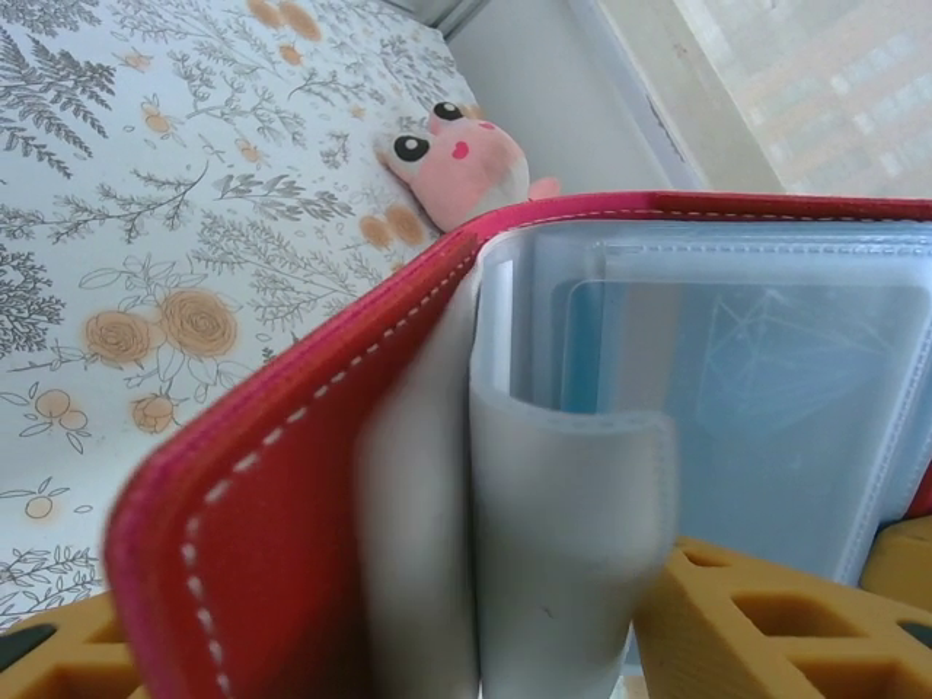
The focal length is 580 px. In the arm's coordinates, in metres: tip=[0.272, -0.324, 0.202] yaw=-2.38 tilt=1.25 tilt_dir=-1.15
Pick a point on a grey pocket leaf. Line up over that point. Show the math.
Grey pocket leaf: at (568, 554)
Spot straight below the gripper: (87, 687)
Offset right in the picture ~ -0.011 m (as if seen from straight overhead; perspective puts the point's pixel right of the landing spot)
Offset up in the picture ~ -0.007 m (as if seen from straight overhead; perspective puts the point's pixel above the landing spot)
Picture right, in the arm's axes = (cos(yaw), sin(yaw)) = (cos(-2.38), sin(-2.38)) = (-0.724, -0.690)
Picture up, in the arm's axes = (-sin(yaw), cos(yaw)) = (0.690, -0.724)
Move = offset right * picture right + offset up * picture up = -0.011 * (-0.724, -0.690) + (-0.007) * (0.690, -0.724) = (0.003, 0.013) m
Target = tip + move = (0.272, -0.324) + (0.003, 0.013) = (0.275, -0.311) m
Length of the move = sqrt(0.003**2 + 0.013**2) = 0.013 m
Lined up before moving (within 0.02 m)? 0.013 < 0.02, so yes
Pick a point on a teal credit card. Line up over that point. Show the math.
Teal credit card: at (597, 350)
Spot straight below the gripper: (87, 687)
Offset right in the picture ~ 0.005 m
Offset up in the picture ~ 0.033 m
Picture right, in the arm's axes = (cos(yaw), sin(yaw)) = (cos(-2.38), sin(-2.38)) = (-0.724, -0.690)
Picture up, in the arm's axes = (-sin(yaw), cos(yaw)) = (0.690, -0.724)
Move = offset right * picture right + offset up * picture up = 0.005 * (-0.724, -0.690) + 0.033 * (0.690, -0.724) = (0.019, -0.027) m
Target = tip + move = (0.272, -0.324) + (0.019, -0.027) = (0.291, -0.351) m
Length of the move = sqrt(0.019**2 + (-0.027)**2) = 0.033 m
Lined up before moving (within 0.02 m)? 0.033 >= 0.02, so no
